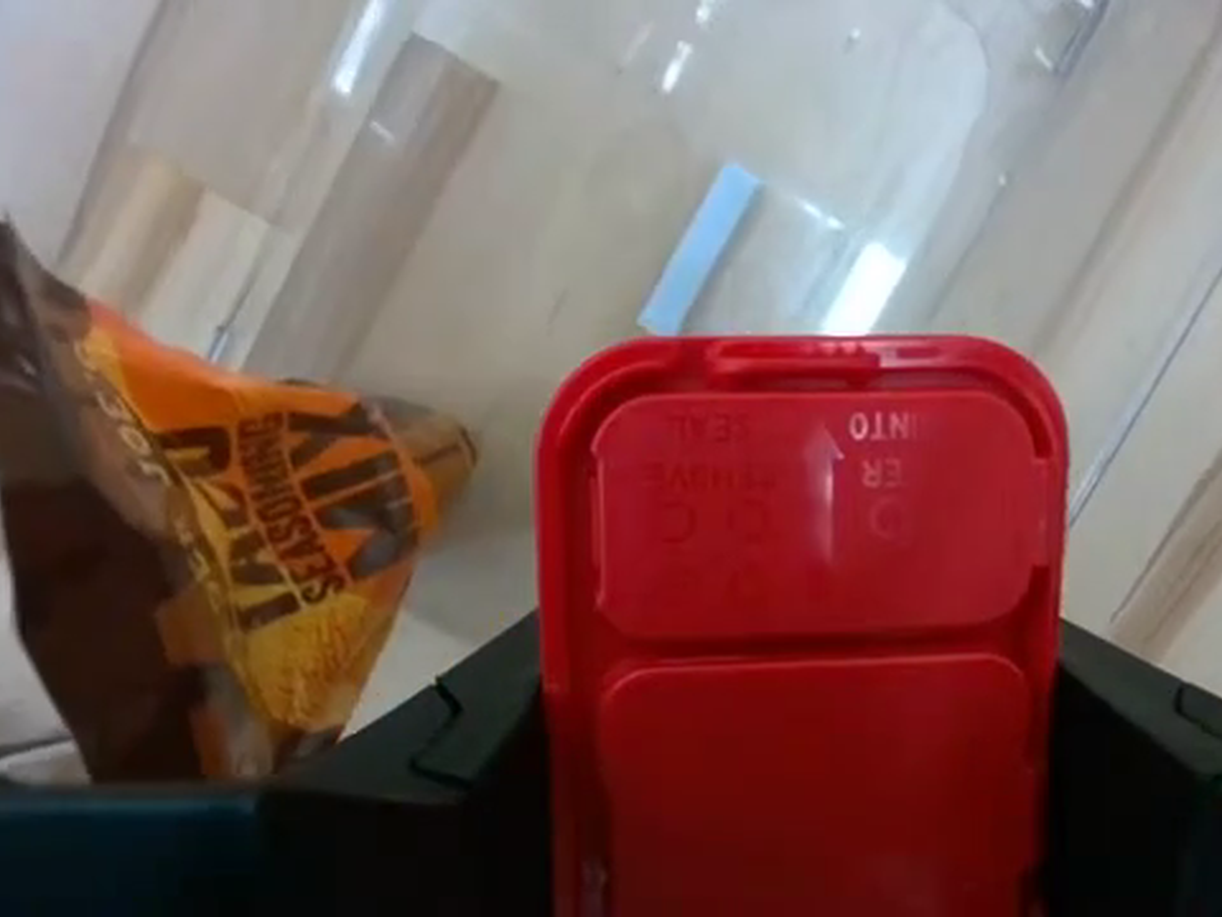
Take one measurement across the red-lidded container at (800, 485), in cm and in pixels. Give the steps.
Real size ≈ 4.6 cm
Opposite edges: (543, 626), (1055, 626)
Size in pixels = 1055 − 543 = 512 px
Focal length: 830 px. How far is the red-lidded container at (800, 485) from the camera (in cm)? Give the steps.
Depth = focal length × real size / size in pixels = 830 × 4.6 / 512 = 7.5 cm
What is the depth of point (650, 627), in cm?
7.1
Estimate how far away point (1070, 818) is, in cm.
7.5
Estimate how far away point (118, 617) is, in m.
0.082
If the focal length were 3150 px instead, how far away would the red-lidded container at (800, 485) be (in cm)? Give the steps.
Depth = focal length × real size / size in pixels = 3150 × 4.6 / 512 = 28.3 cm
